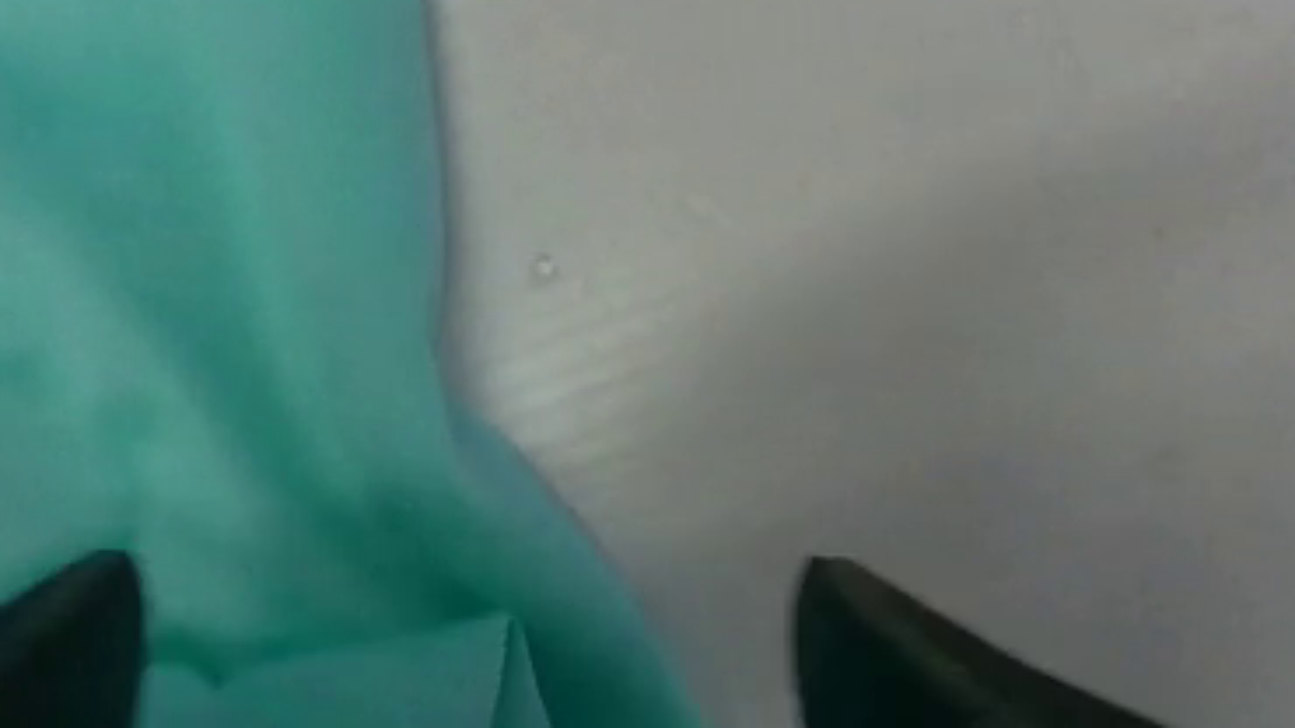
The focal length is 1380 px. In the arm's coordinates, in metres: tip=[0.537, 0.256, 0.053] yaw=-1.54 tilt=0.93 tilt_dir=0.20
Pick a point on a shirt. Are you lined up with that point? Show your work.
Shirt: pixel (61, 113)
Going straight down, the gripper lands at: (502, 543)
Offset right in the picture ≈ -0.065 m
Offset up in the picture ≈ 0.060 m
Picture right, in the arm's axes = (cos(yaw), sin(yaw)) = (cos(-1.54), sin(-1.54)) = (0.031, -1.000)
Picture up, in the arm's axes = (-sin(yaw), cos(yaw)) = (1.000, 0.031)
Move = offset right × picture right + offset up × picture up = -0.065 × (0.031, -1.000) + 0.060 × (1.000, 0.031) = (0.058, 0.067) m
Goal = tip + move = (0.537, 0.256) + (0.058, 0.067) = (0.595, 0.323) m
Distance to move = √(0.058² + 0.067²) = 0.089 m
Lined up (within 0.02 m)? 0.089 ≥ 0.02, so no
